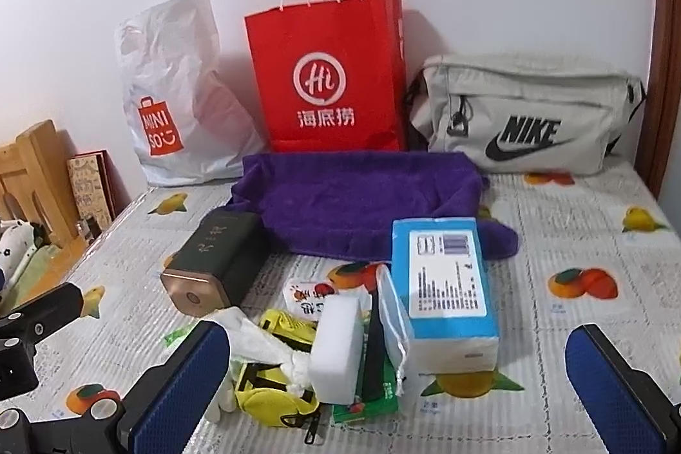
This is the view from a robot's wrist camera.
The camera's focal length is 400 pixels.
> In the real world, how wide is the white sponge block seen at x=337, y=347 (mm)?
38 mm
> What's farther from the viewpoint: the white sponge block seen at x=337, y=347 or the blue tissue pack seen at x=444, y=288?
The blue tissue pack
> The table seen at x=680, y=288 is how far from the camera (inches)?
14.8 in
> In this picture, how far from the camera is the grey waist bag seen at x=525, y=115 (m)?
0.561 m
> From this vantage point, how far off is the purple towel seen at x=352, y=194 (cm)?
58.3 cm
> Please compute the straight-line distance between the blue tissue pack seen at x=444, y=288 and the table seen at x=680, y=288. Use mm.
294 mm
